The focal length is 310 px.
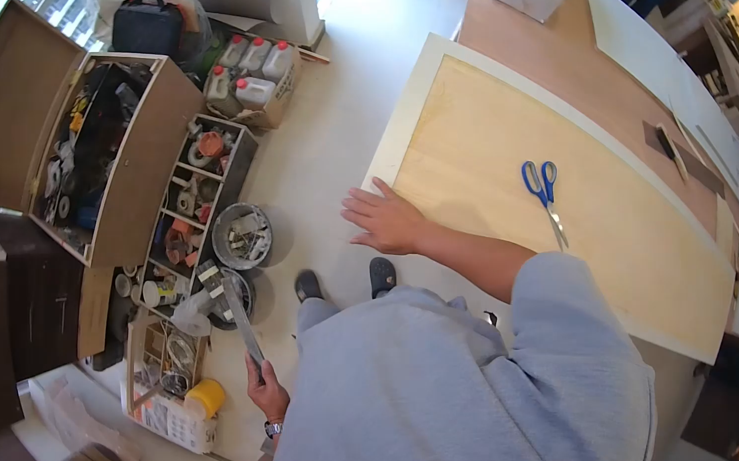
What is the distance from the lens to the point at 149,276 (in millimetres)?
1094

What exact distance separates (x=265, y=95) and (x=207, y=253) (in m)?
0.70

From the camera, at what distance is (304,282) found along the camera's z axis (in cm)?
127.6

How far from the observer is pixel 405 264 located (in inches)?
51.12

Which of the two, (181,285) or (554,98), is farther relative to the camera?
(181,285)

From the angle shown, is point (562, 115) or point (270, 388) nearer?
point (270, 388)

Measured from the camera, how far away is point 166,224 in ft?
3.67

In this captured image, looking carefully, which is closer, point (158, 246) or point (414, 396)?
point (414, 396)

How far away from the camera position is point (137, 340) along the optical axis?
1240 mm

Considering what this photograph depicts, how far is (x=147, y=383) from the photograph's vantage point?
1.11m

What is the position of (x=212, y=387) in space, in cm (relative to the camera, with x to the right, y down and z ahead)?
(-75.6, 77.0, 120.8)

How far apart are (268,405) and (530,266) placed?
48.5 centimetres

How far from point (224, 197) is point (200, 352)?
76.4 cm

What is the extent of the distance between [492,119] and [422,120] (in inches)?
6.01

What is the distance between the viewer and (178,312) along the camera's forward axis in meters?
0.95

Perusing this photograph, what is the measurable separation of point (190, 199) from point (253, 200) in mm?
310

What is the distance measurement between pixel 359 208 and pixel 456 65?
1.283ft

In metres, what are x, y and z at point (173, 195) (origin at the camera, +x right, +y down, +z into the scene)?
(-0.856, -0.148, 1.133)

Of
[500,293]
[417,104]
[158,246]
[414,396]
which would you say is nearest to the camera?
[414,396]

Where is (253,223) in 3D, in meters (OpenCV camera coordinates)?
(-0.487, -0.028, 1.231)

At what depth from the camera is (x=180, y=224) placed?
1.12 m

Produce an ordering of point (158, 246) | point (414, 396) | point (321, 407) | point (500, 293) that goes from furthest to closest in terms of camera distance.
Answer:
point (158, 246) > point (500, 293) > point (321, 407) > point (414, 396)

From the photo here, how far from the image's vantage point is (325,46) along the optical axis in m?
1.40
